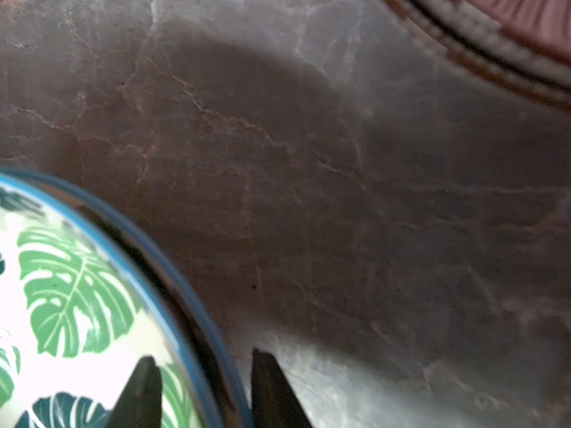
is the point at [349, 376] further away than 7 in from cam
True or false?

False

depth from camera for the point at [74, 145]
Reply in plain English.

The estimated depth of the point at [74, 145] from the camera is 13.4 cm.

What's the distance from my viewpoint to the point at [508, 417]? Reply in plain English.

Measured from the camera, the point at [508, 417] is 13.4 cm away.

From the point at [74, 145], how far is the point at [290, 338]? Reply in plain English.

The point at [74, 145] and the point at [290, 338] sit about 10.1 cm from each other.

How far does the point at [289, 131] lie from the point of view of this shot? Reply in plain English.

The range from the camera to the point at [289, 131] is 12.8 cm.

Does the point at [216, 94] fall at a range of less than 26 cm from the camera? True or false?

True

